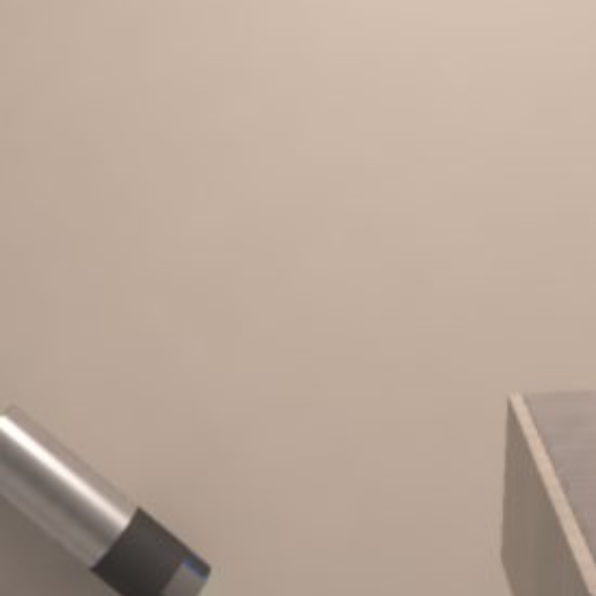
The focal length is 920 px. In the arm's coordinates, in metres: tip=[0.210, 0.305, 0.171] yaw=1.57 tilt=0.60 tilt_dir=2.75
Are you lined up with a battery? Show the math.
Battery: at (85, 514)
Spot straight below the gripper: (168, 452)
Offset right in the image ~ -0.017 m
Offset up in the image ~ -0.010 m
Image right, in the arm's axes = (cos(yaw), sin(yaw)) = (cos(1.57), sin(1.57)) = (0.001, 1.000)
Image up, in the arm's axes = (-sin(yaw), cos(yaw)) = (-1.000, 0.001)
Move = offset right * image right + offset up * image up = -0.017 * (0.001, 1.000) + (-0.010) * (-1.000, 0.001) = (0.010, -0.017) m
New position = tip + move = (0.210, 0.305) + (0.010, -0.017) = (0.220, 0.288) m
Length of the move = sqrt(0.010**2 + (-0.017)**2) = 0.01972 m
Lined up (within 0.02 m)? 0.01972 < 0.02, so yes
